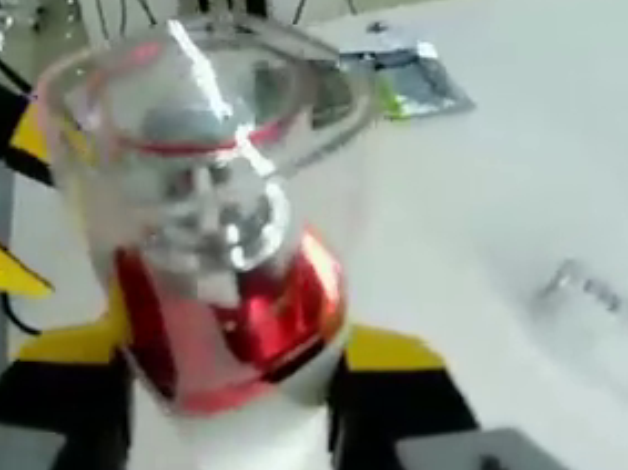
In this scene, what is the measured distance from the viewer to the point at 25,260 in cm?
24.1

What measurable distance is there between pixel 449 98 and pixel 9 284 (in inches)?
12.85

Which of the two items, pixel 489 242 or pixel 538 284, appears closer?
pixel 538 284

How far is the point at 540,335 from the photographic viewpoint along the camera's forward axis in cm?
21.5

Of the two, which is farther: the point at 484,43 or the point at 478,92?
the point at 484,43

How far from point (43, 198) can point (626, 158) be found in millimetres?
427

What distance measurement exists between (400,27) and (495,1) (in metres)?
0.169

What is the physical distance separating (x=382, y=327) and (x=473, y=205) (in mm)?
102

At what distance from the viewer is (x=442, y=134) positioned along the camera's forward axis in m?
0.323

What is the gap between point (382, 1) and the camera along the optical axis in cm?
235.4

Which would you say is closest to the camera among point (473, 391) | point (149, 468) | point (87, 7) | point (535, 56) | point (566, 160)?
point (149, 468)

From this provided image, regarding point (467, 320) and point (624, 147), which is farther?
point (624, 147)

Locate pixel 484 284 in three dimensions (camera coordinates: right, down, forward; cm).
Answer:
(9.1, 3.0, 23.8)

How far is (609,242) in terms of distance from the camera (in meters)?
0.250

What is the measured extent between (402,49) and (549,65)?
0.150 meters

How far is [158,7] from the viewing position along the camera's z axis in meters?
1.537

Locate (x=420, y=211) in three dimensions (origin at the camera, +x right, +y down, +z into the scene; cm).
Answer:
(6.3, -1.2, 27.3)

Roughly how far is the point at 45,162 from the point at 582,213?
0.299 meters

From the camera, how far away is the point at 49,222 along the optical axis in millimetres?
263

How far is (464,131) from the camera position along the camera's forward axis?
1.063 feet

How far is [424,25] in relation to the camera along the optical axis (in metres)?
0.448

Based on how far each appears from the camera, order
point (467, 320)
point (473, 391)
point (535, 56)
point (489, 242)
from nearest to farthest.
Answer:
1. point (473, 391)
2. point (467, 320)
3. point (489, 242)
4. point (535, 56)

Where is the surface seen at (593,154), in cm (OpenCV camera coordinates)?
(21.4, -4.5, 30.4)
